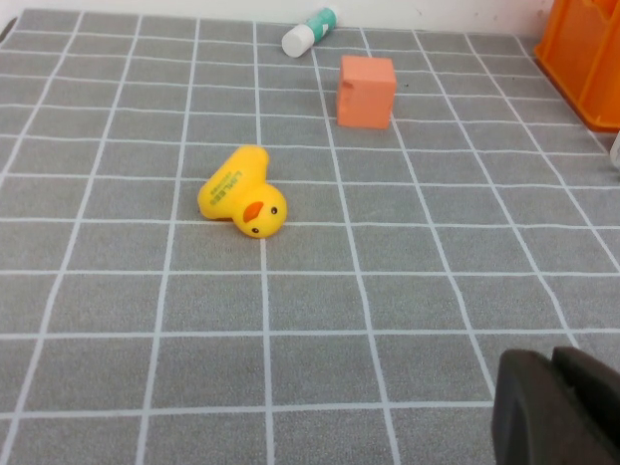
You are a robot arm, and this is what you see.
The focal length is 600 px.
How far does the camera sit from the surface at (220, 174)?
around 309 millimetres
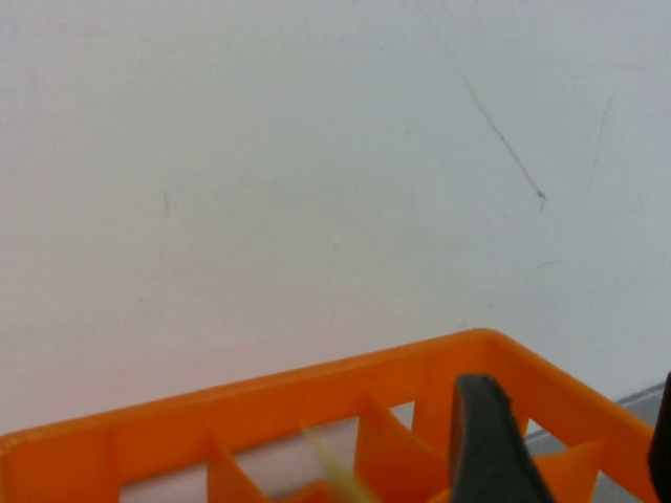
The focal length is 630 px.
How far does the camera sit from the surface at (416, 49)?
around 296 millimetres
